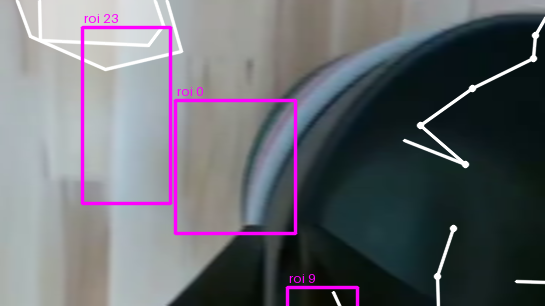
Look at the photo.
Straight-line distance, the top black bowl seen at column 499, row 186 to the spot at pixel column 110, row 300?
~22.8 cm
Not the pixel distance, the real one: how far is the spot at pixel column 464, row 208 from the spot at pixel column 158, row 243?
~18.3 cm
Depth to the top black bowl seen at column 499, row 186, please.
~19.0 cm
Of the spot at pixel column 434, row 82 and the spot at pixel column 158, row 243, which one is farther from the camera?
the spot at pixel column 158, row 243
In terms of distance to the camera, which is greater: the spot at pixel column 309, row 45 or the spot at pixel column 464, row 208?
the spot at pixel column 309, row 45
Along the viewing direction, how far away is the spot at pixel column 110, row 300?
~29.6 cm
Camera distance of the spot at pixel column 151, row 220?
~29.7 cm
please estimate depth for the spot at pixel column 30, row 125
~28.1 cm
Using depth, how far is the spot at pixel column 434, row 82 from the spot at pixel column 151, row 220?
~19.2 cm
